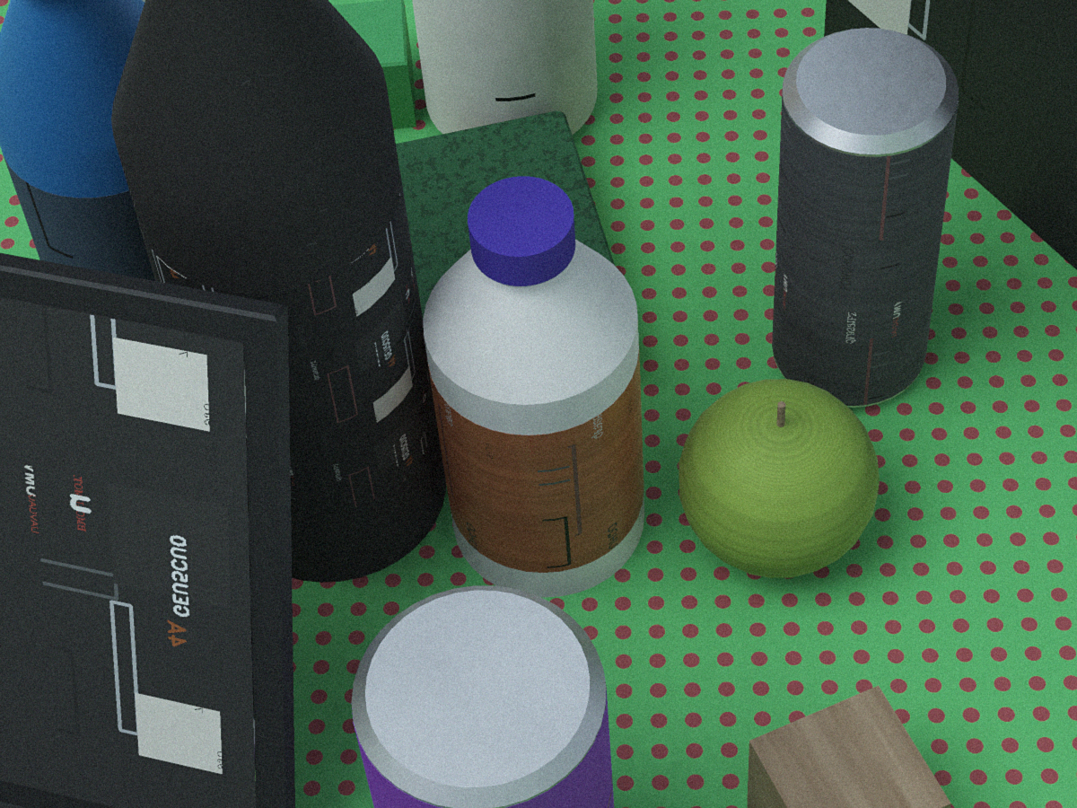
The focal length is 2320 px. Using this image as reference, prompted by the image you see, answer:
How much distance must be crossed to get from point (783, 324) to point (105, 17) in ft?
0.806

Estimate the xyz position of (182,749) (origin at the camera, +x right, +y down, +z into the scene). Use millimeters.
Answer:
(-103, 100, 675)

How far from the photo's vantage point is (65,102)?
0.688 metres

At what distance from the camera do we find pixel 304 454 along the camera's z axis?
70.5 cm

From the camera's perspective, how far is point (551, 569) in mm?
742

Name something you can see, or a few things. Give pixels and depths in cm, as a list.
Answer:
- bottle [537,396]: 67.0 cm

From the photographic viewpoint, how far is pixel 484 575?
759mm

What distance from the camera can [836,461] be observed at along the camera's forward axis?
716 millimetres

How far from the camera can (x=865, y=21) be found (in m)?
0.861

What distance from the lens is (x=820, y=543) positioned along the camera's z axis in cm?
72.0

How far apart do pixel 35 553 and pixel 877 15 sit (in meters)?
0.381

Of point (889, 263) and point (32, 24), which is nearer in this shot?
point (32, 24)

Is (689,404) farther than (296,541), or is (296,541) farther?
(689,404)

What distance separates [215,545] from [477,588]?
0.242ft

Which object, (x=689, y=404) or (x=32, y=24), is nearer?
(x=32, y=24)

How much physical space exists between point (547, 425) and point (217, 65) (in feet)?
0.498

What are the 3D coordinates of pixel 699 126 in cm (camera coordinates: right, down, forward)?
(6.1, -10.5, 87.6)

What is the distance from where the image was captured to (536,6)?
807 millimetres
